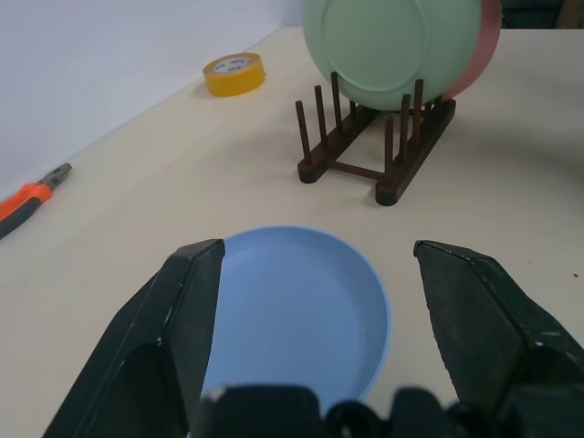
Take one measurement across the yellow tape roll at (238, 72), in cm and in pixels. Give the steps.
Physical size: about 10.0 cm
Opposite edges: (207, 83), (262, 65)
Size in pixels = sqrt((262 - 207)^2 + (83 - 65)^2) = 58 px
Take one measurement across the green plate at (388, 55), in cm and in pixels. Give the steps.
Physical size: about 16.6 cm
Opposite edges: (311, 55), (472, 55)
Size in pixels = 472 - 311 = 161 px
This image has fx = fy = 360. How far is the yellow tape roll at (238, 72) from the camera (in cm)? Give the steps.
Depth = focal length * physical size / size in pixels = 360 * 10.0 / 58 = 62.1 cm
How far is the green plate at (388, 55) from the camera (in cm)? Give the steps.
Depth = focal length * physical size / size in pixels = 360 * 16.6 / 161 = 37.1 cm
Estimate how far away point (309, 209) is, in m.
0.373
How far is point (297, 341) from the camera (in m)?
0.264
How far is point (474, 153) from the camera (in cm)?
39.4
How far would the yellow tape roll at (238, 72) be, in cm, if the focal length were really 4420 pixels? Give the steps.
Depth = focal length * physical size / size in pixels = 4420 * 10.0 / 58 = 762.1 cm
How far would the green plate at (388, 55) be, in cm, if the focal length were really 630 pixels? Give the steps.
Depth = focal length * physical size / size in pixels = 630 * 16.6 / 161 = 65.0 cm
